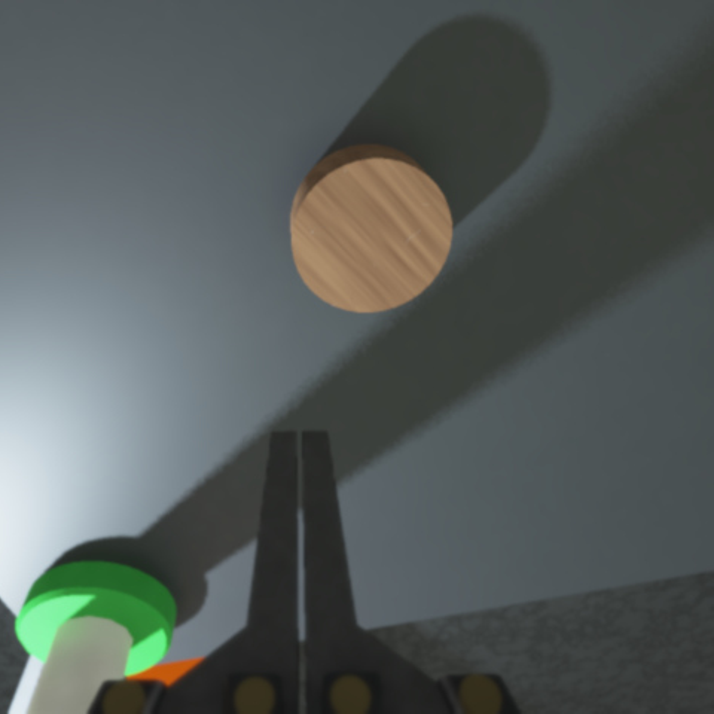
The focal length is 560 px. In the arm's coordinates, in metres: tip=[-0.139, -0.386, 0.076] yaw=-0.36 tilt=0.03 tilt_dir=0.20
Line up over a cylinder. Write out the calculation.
Cylinder: pixel (369, 228)
Going straight down, the gripper lands at: (290, 238)
Error right in the image ≈ 0.028 m
Error up in the image ≈ 0.012 m
Image right, in the arm's axes = (cos(yaw), sin(yaw)) = (cos(-0.36), sin(-0.36)) = (0.936, -0.352)
Image up, in the arm's axes = (-sin(yaw), cos(yaw)) = (0.352, 0.936)
Move = error right × image right + error up × image up = 0.028 × (0.936, -0.352) + 0.012 × (0.352, 0.936) = (0.030, 0.001) m
Goal = tip + move = (-0.139, -0.386) + (0.030, 0.001) = (-0.109, -0.385) m
Length of the move = √(0.030² + 0.001²) = 0.030 m
Lined up already (within 0.02 m)? 0.030 ≥ 0.02, so no
